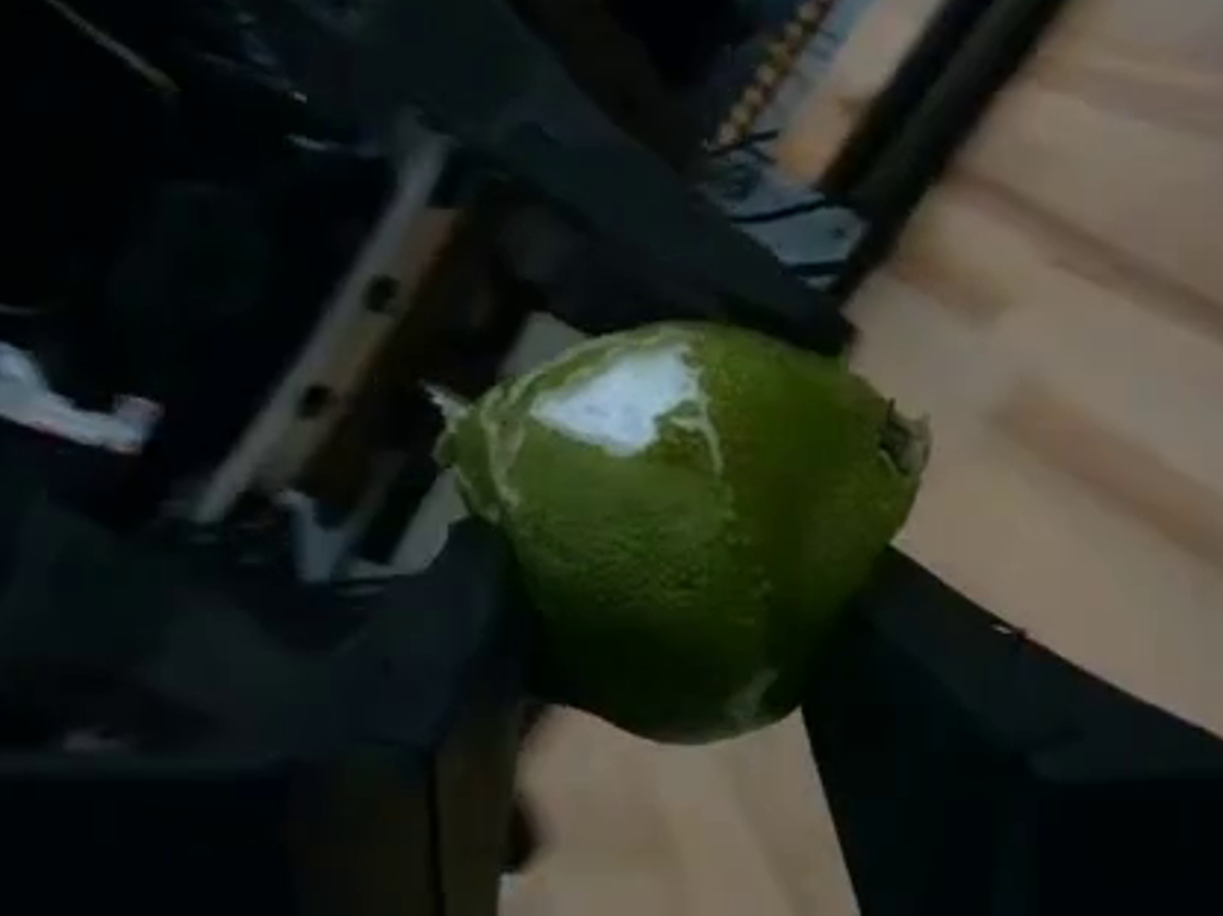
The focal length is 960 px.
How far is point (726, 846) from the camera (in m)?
0.430
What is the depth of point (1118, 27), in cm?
43.7
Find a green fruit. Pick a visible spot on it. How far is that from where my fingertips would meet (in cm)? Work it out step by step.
Where the fingertips would meet: pixel (668, 555), depth ≈ 10.9 cm
Green fruit: pixel (688, 463), depth ≈ 8.5 cm
Forward = object depth − fingertip depth = 8.5 − 10.9 = -2.4 cm
Right of the fingertips ≈ -0.1 cm
Down from the fingertips ≈ -1.2 cm
Total distance = √(forward² + right² + down²) = √((-2.4)² + (-0.1)² + (-1.2)²) = 2.7 cm
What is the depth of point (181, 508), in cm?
15.7
